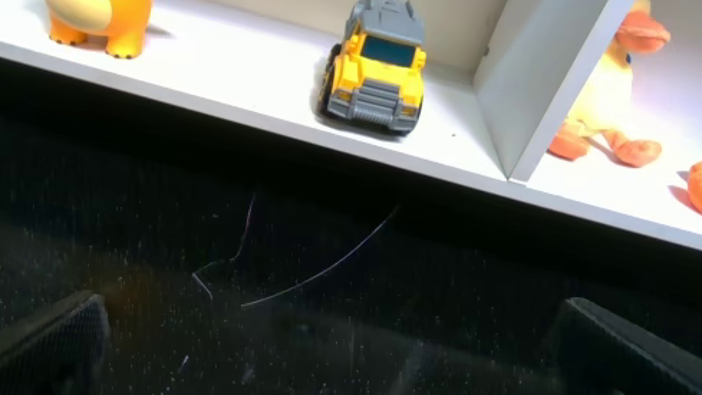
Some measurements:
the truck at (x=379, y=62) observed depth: 283 mm.
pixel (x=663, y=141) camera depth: 434 mm.
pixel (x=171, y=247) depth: 305 mm.
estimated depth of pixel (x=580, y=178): 346 mm.
